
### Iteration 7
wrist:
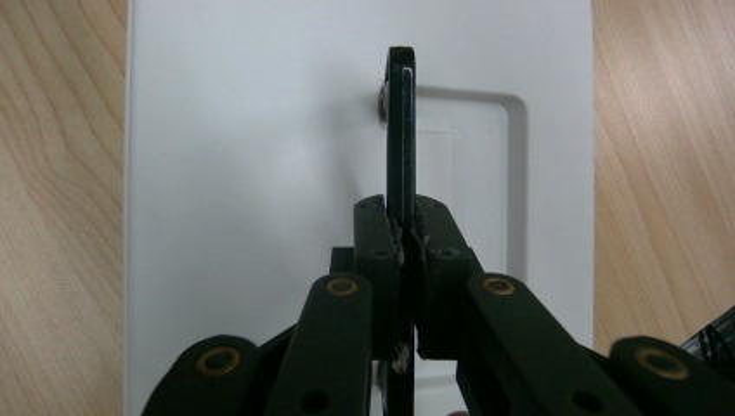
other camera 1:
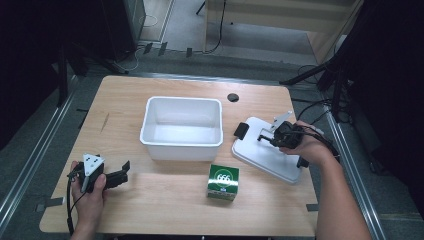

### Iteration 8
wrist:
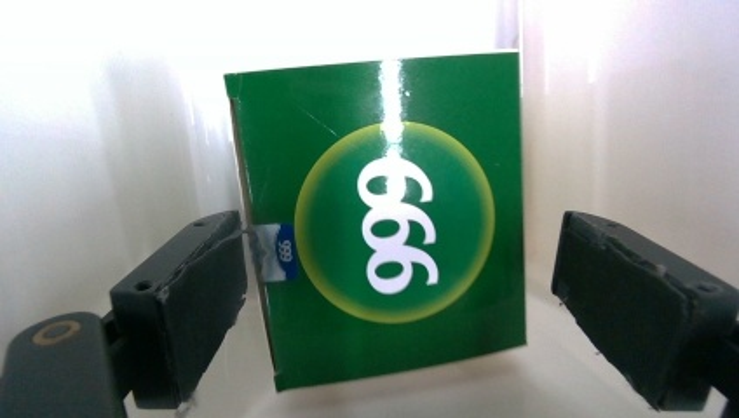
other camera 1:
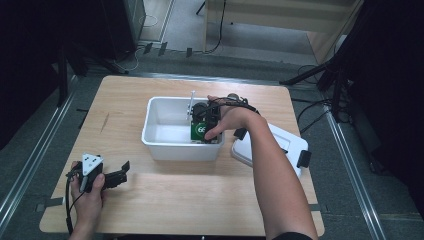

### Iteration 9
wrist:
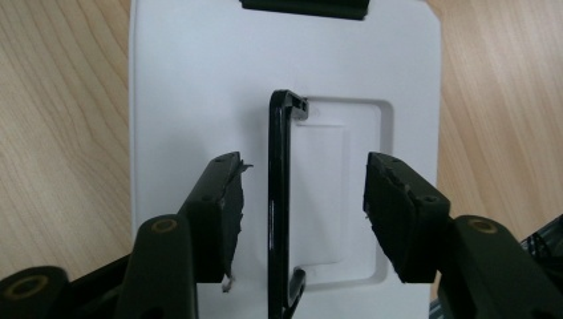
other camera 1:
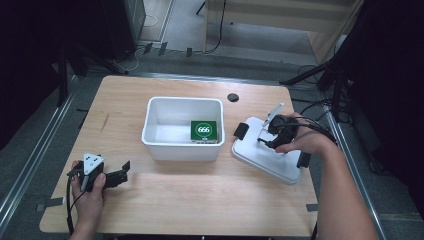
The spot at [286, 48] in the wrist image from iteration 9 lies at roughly 0.153 meters from the camera.
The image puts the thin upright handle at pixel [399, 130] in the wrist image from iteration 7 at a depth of 0.094 meters.
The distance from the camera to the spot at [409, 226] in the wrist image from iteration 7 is 0.096 meters.
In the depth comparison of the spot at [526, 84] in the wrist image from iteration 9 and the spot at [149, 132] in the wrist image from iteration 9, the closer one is the spot at [149, 132] in the wrist image from iteration 9.
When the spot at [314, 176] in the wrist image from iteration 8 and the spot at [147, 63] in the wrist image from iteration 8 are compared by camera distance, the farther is the spot at [147, 63] in the wrist image from iteration 8.
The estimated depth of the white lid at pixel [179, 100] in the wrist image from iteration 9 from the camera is 0.144 meters.
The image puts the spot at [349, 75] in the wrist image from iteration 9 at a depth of 0.161 meters.
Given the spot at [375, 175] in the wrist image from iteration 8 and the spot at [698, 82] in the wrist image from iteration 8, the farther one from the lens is the spot at [698, 82] in the wrist image from iteration 8.
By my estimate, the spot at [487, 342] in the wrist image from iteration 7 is 0.062 meters from the camera.
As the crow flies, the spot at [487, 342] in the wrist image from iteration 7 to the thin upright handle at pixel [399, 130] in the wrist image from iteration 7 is 0.054 meters.
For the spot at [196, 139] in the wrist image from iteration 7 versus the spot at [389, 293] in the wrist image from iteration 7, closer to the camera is the spot at [389, 293] in the wrist image from iteration 7.
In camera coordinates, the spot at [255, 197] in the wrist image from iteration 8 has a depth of 0.095 meters.
